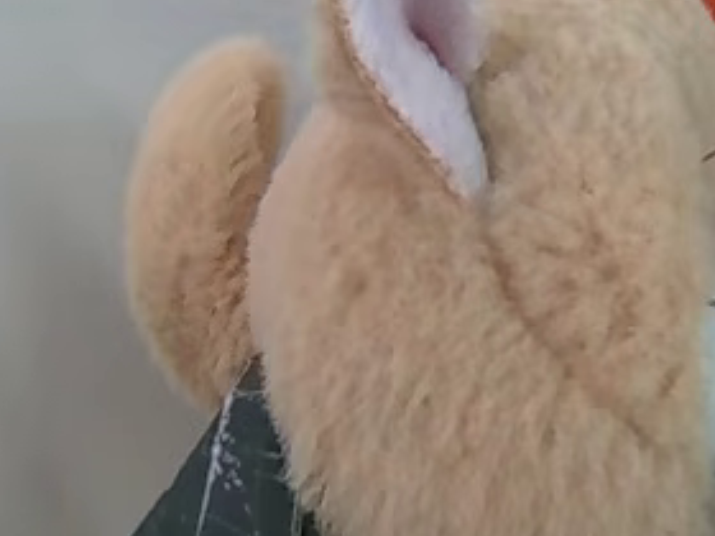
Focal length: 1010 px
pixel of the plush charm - 506,414
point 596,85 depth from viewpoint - 0.077 metres.
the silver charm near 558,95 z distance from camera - Silver charm not found.
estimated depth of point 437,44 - 0.077 metres.
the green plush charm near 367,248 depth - Not visible.
